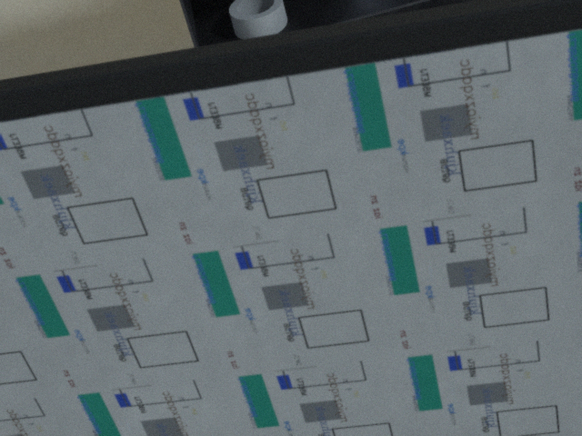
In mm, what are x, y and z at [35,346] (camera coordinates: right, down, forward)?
(-85, 43, 363)

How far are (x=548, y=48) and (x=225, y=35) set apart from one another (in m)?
1.96

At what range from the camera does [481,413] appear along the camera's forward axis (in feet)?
1.24

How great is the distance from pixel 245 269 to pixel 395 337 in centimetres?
5.6

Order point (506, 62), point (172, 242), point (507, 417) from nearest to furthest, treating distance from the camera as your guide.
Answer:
point (506, 62)
point (172, 242)
point (507, 417)

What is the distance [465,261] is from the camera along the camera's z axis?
0.33 meters

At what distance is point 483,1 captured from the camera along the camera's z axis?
27.9cm

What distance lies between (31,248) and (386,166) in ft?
0.37

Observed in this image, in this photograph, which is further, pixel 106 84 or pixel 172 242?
pixel 172 242

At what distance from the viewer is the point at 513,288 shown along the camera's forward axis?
337 millimetres

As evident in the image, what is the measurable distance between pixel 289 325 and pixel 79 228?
7.4cm

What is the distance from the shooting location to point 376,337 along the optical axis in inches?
13.92

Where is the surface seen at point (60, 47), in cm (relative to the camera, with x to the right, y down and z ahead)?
(-59.4, -43.9, 282.0)

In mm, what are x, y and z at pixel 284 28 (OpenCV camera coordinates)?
(-14, -377, 2175)

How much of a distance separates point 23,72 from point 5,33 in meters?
0.24

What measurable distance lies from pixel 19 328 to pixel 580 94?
191 millimetres

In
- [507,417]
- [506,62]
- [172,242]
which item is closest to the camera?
[506,62]

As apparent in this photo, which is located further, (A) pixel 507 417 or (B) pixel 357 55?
(A) pixel 507 417

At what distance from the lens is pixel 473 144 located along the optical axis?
30.1 cm

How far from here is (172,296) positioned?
1.131ft

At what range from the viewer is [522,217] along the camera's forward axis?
1.042 ft

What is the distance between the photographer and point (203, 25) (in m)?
2.25
